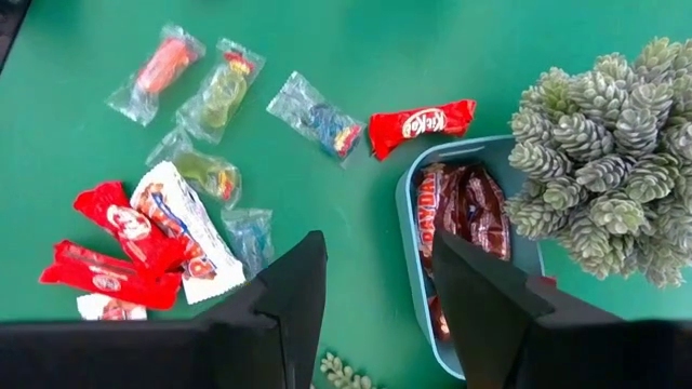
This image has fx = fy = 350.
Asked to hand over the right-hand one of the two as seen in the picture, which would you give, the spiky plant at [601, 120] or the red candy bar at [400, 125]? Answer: The spiky plant
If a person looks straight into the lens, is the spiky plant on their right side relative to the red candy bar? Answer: No
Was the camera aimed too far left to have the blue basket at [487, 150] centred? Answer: Yes
